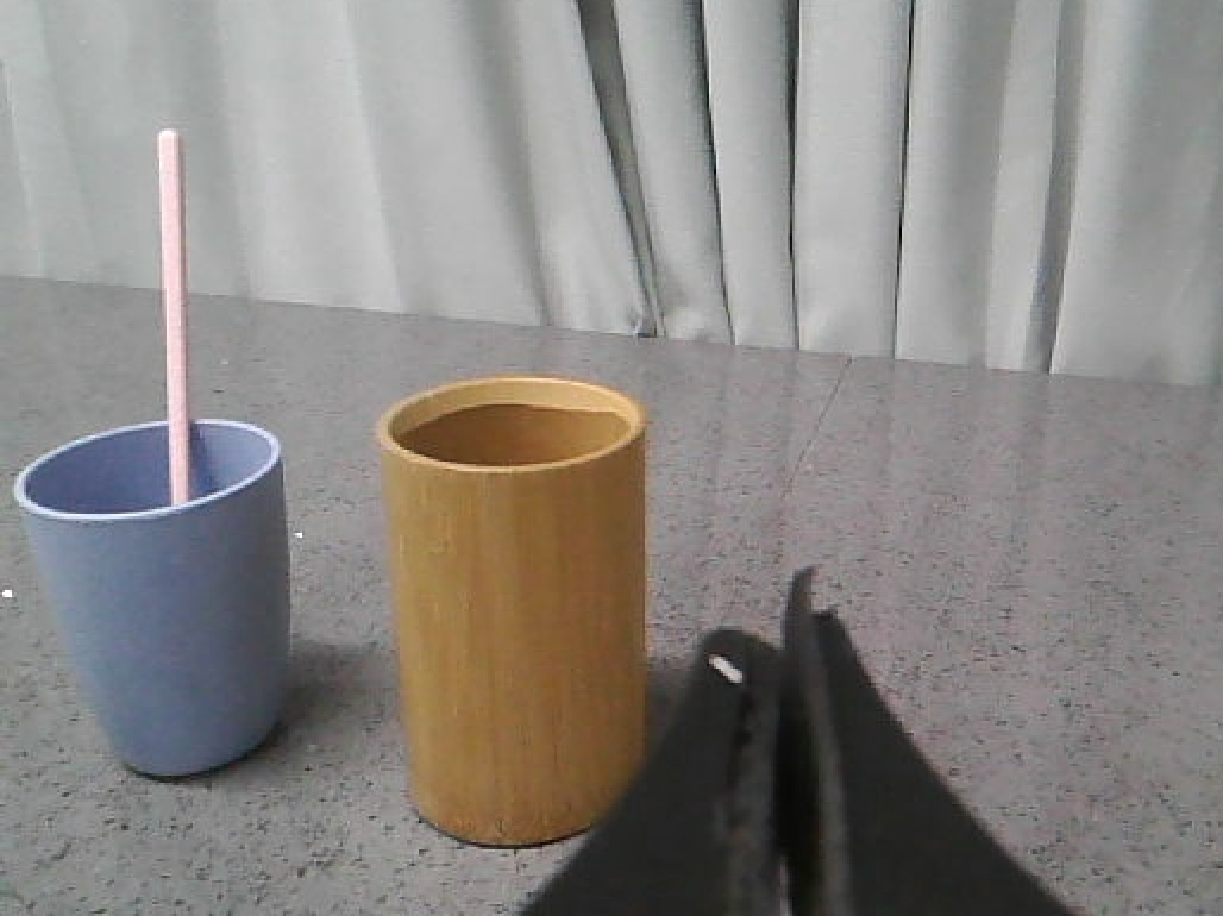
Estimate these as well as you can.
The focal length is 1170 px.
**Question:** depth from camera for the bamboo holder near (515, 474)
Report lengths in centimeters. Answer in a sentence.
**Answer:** The depth of the bamboo holder near (515, 474) is 33.2 cm.

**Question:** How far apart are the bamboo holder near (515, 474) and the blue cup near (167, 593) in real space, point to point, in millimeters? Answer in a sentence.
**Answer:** From the bamboo holder near (515, 474) to the blue cup near (167, 593) it is 127 mm.

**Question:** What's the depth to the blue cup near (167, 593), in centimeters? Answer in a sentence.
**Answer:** The distance between the lens and the blue cup near (167, 593) is 36.8 cm.

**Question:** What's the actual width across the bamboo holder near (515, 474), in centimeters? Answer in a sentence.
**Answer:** The true width of the bamboo holder near (515, 474) is 7.6 cm.

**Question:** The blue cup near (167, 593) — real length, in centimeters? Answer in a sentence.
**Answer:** Based on the photo, the length of the blue cup near (167, 593) is estimated at 12.1 cm.

